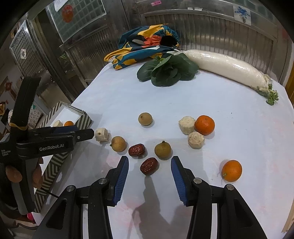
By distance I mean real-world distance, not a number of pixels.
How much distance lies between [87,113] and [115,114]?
100 millimetres

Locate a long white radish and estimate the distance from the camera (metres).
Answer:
(227, 68), 0.220 metres

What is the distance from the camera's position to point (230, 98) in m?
0.209

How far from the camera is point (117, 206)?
0.144 m

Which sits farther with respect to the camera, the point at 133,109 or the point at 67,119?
the point at 67,119

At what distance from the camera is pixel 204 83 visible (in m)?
0.251

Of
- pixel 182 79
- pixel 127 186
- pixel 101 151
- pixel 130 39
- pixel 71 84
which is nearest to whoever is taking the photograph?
pixel 127 186

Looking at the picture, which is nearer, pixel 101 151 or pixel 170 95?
pixel 101 151

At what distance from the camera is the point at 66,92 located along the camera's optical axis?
1491 millimetres

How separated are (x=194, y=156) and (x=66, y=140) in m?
0.183

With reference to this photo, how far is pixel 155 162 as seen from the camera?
0.162 metres

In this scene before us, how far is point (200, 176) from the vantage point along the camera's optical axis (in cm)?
14.5

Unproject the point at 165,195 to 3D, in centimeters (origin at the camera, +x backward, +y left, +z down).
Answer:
(-14.3, -2.5, 9.3)

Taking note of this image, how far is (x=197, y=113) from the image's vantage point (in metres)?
0.207

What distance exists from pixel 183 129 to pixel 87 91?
1.211 feet

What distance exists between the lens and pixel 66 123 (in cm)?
24.7

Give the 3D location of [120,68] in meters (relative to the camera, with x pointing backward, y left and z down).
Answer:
(-0.394, 0.111, -0.251)

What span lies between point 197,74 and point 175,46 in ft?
0.677

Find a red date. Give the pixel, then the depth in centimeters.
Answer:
(149, 166), 15.9 centimeters
